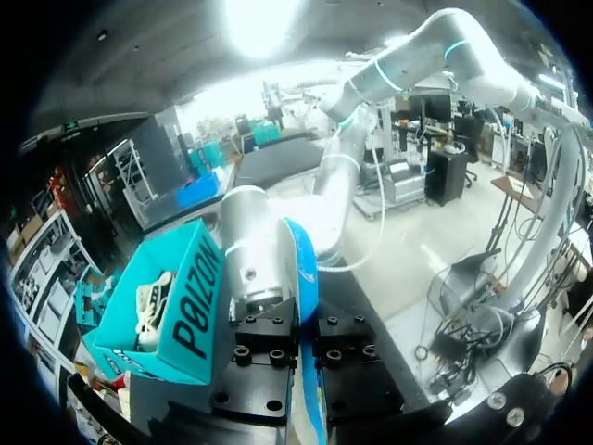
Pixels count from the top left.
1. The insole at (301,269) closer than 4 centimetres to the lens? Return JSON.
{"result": false}
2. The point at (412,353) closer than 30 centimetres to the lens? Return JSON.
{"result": false}
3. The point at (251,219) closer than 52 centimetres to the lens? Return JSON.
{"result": true}
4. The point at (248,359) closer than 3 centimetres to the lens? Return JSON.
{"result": false}
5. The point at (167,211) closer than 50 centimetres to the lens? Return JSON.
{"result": false}
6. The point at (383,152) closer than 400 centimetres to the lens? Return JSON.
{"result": true}
